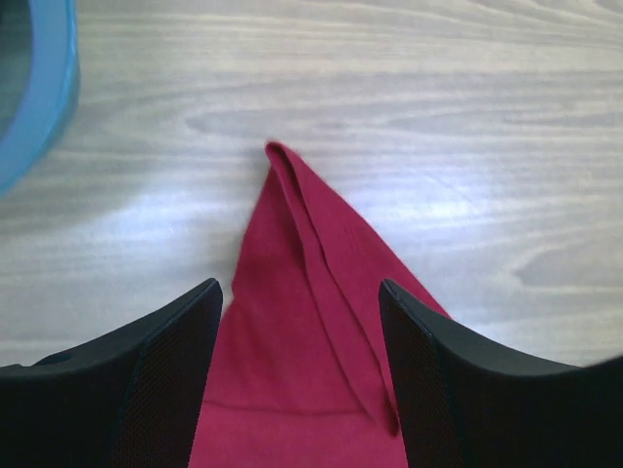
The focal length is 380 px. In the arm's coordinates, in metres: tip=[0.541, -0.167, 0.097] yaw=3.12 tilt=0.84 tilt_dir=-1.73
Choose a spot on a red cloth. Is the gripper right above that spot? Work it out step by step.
Red cloth: pixel (299, 397)
Where the gripper would land: (283, 266)
Offset right in the picture ≈ 0.009 m
Offset up in the picture ≈ -0.078 m
Picture right, in the arm's axes = (cos(yaw), sin(yaw)) = (cos(3.12), sin(3.12)) = (-1.000, 0.022)
Picture up, in the arm's axes = (-sin(yaw), cos(yaw)) = (-0.022, -1.000)
Move = offset right × picture right + offset up × picture up = 0.009 × (-1.000, 0.022) + (-0.078) × (-0.022, -1.000) = (-0.007, 0.078) m
New position = tip + move = (0.541, -0.167) + (-0.007, 0.078) = (0.534, -0.089) m
Distance to move = √((-0.007)² + 0.078²) = 0.078 m
Lined up (within 0.02 m)? 0.078 ≥ 0.02, so no
